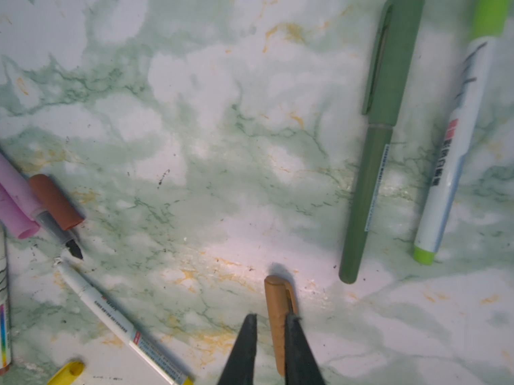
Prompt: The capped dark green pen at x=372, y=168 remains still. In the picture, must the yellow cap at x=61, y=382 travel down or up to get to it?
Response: up

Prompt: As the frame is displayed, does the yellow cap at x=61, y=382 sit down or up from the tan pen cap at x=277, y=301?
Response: down

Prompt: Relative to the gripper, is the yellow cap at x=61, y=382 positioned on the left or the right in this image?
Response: left

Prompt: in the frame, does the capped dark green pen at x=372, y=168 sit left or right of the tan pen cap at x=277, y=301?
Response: right

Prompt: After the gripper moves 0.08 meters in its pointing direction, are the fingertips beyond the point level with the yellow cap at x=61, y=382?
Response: yes

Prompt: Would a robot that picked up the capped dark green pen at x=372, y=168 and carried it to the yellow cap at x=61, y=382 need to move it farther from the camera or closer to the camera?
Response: farther

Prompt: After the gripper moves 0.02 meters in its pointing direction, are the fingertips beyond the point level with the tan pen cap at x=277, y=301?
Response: no

